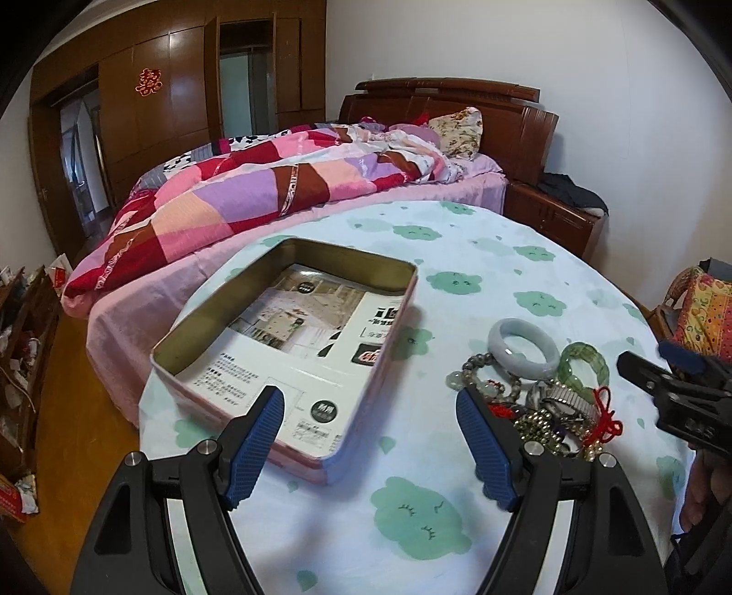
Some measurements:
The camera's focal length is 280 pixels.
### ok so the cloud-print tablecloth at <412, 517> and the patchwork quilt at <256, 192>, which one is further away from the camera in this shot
the patchwork quilt

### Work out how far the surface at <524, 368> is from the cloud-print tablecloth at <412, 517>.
roughly 5.6 inches

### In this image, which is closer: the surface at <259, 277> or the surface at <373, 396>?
the surface at <373, 396>

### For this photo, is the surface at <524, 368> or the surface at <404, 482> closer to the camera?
the surface at <404, 482>

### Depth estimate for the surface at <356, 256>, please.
roughly 10.9 inches

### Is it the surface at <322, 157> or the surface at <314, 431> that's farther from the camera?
the surface at <322, 157>

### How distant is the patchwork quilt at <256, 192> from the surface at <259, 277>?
roughly 24.1 inches

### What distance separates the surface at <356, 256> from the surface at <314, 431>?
roughly 6.8 inches

